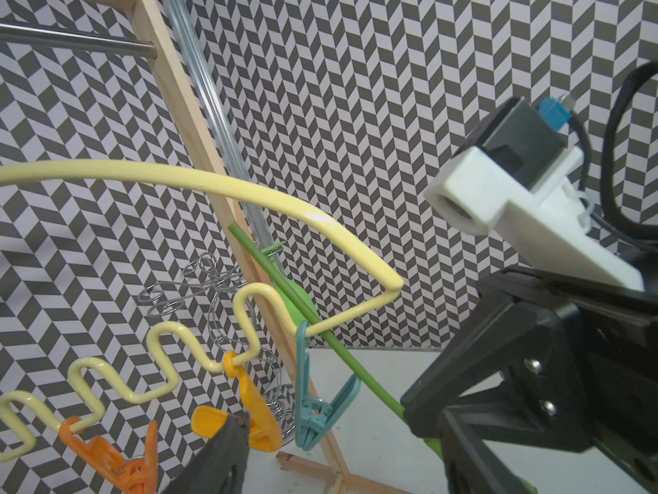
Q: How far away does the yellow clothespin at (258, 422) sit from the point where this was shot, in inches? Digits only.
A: 5.8
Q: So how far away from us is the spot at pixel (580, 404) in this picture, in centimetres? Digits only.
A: 12.1
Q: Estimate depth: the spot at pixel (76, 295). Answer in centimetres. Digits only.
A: 39.5
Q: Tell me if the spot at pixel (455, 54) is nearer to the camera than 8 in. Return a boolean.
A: False
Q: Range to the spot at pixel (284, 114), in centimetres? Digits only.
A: 60.3
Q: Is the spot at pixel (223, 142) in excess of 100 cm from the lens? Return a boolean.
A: False
